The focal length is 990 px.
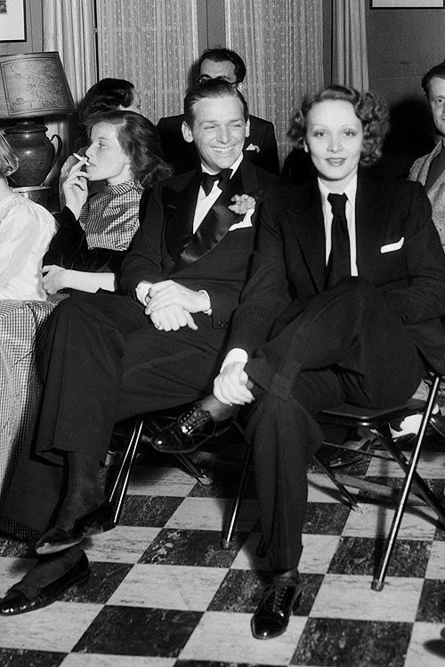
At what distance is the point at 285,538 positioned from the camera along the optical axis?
2607mm

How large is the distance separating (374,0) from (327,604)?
469cm

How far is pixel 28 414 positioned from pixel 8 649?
106 cm

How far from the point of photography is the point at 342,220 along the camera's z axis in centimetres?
305

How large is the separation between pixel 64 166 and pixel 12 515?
203cm

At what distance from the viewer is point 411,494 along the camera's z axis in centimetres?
335

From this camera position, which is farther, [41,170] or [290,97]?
[290,97]

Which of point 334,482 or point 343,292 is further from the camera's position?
point 334,482

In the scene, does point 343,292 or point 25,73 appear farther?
point 25,73

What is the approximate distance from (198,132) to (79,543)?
58.0 inches

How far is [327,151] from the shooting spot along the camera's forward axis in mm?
3053

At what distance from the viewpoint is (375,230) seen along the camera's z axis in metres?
3.01

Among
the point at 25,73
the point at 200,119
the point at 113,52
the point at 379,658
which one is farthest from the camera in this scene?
the point at 113,52

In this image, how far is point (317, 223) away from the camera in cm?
307

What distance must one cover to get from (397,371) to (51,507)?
1.17 m

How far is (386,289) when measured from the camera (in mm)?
3006

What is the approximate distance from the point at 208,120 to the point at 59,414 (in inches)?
48.4

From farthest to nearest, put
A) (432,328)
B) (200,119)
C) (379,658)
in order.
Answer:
1. (200,119)
2. (432,328)
3. (379,658)

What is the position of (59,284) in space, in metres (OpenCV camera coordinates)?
(-0.61, -0.19, 3.71)

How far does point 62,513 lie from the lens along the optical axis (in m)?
2.75

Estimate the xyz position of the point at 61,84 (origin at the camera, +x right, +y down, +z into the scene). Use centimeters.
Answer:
(-85, -132, 523)

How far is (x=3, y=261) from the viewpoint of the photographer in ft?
12.0

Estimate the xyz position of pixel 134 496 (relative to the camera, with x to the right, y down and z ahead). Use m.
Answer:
(-0.32, 0.59, 3.58)
